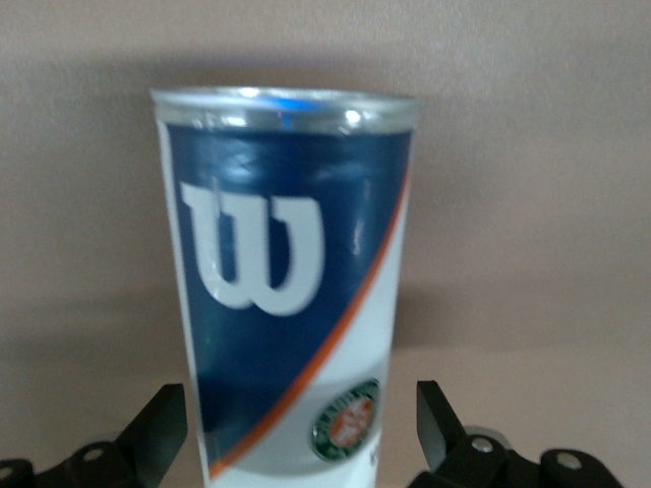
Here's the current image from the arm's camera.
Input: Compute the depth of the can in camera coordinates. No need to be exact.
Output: 0.10 meters
